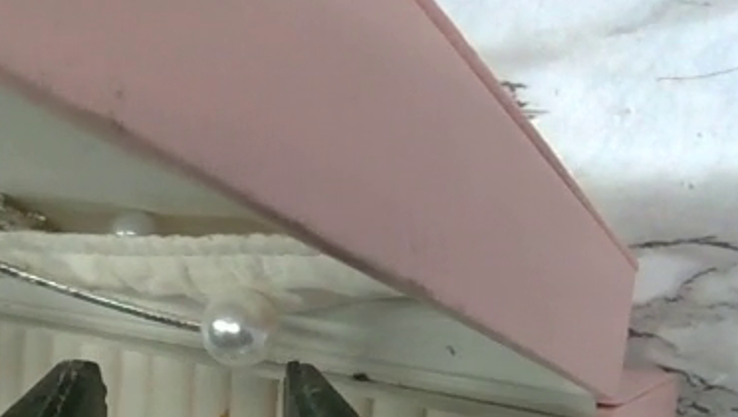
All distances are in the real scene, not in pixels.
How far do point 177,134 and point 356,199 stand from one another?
0.097 feet

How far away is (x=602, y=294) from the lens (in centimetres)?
18.1

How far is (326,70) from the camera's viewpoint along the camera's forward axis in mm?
100

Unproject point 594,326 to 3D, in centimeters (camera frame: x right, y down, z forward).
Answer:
(4.3, 2.3, 17.5)

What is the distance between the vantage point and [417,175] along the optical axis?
4.58 inches

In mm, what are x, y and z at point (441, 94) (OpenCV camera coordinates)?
(9, -16, 124)

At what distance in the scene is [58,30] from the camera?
0.07 metres

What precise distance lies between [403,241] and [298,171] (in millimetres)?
23

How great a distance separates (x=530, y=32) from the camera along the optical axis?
26.9cm

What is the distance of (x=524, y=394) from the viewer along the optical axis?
0.19m

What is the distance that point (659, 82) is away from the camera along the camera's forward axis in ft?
0.82

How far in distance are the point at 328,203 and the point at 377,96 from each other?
0.69 inches

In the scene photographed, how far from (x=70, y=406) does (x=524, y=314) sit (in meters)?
0.07

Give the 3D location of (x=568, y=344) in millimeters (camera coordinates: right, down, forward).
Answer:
(35, 25, 161)

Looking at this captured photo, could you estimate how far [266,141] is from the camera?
0.296 feet

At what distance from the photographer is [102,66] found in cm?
7.3
